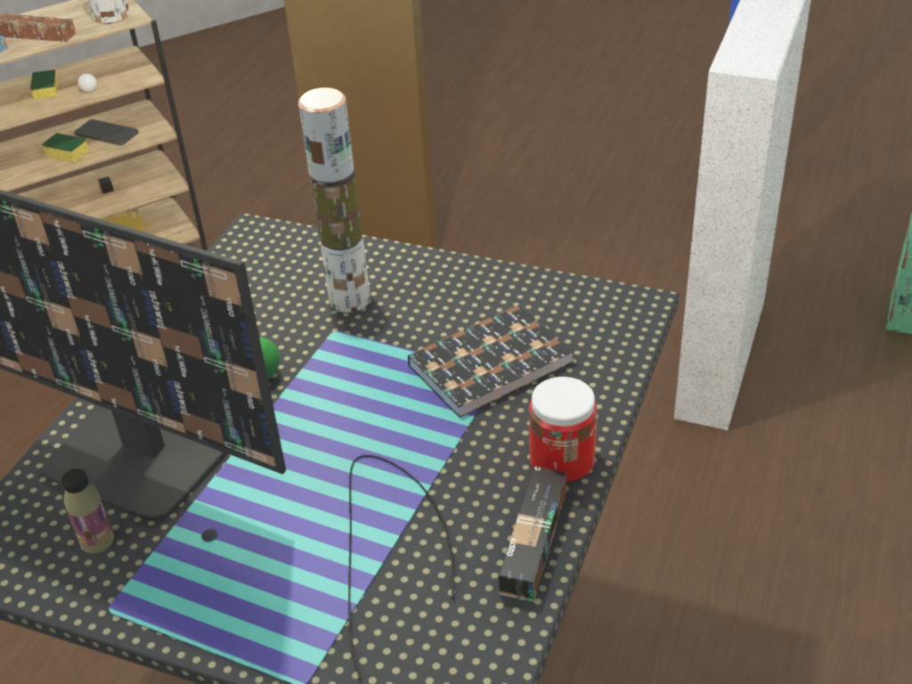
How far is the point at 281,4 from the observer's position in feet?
15.322

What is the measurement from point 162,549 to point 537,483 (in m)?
0.489

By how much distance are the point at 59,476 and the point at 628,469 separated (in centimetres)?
142.2

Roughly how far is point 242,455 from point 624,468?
53.58 inches

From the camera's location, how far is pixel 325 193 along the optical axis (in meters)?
1.717

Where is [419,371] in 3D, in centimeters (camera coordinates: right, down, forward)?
(-5.5, 4.4, 173.5)

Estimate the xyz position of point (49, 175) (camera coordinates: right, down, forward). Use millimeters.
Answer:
(-993, -406, 2865)

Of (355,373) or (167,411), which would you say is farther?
(355,373)

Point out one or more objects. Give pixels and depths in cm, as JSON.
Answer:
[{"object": "book", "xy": [490, 360], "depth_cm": 172.5}]

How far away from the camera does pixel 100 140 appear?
2.979 meters

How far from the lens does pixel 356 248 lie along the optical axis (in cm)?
179.3

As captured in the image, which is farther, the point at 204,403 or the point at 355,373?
the point at 355,373

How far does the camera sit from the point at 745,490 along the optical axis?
260.6 centimetres

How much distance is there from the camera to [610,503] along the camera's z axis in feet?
8.514

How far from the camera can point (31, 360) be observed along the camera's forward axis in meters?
1.601

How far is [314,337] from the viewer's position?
5.979 feet

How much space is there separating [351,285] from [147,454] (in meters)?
0.412
